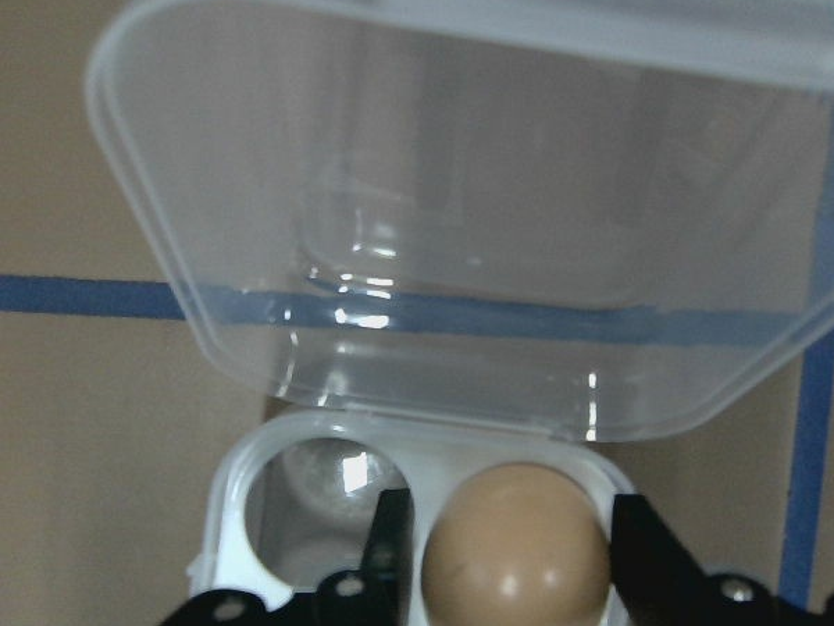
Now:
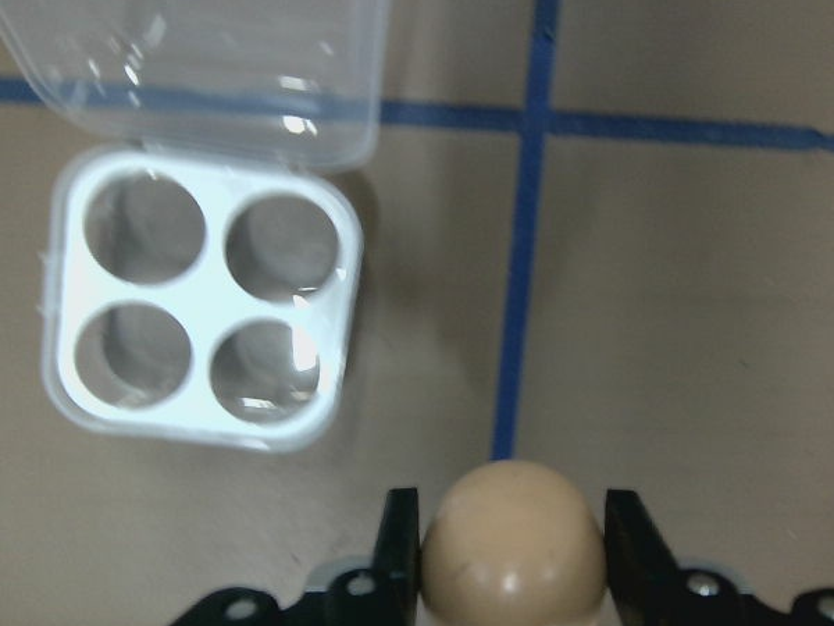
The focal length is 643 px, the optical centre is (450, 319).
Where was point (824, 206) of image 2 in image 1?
out of view
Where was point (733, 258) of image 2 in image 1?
out of view
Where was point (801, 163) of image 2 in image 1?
out of view
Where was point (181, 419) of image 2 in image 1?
out of view
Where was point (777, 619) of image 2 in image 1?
on the gripper
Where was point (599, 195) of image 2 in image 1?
out of view
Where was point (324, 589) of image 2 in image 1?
on the gripper
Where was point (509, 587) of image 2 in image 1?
moved
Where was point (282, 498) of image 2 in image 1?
out of view
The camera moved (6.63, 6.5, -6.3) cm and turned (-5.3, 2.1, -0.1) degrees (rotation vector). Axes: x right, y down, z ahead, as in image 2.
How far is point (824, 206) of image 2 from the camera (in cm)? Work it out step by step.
Match in image 1: out of view, so can't triangulate
Depth: about 27.0 cm
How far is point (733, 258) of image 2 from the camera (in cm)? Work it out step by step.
Match in image 1: out of view, so can't triangulate
Depth: about 27.1 cm
